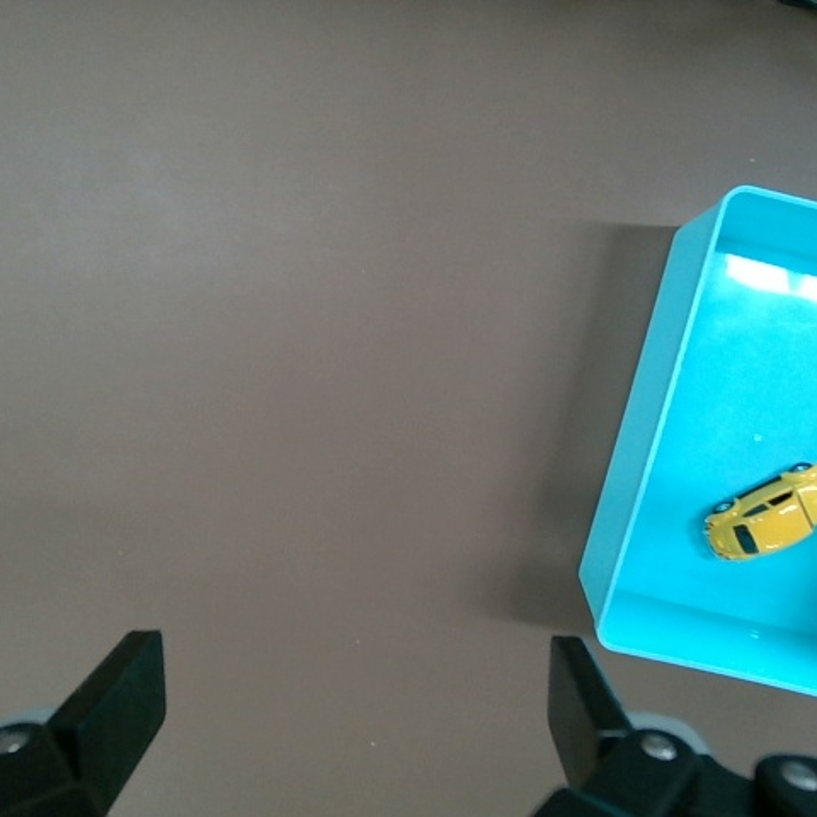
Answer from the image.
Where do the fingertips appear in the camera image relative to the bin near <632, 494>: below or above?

Below

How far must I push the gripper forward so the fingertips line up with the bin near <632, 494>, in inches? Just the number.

11.4

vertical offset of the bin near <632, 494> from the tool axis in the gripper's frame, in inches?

down: 1.3

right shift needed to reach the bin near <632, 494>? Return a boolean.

True

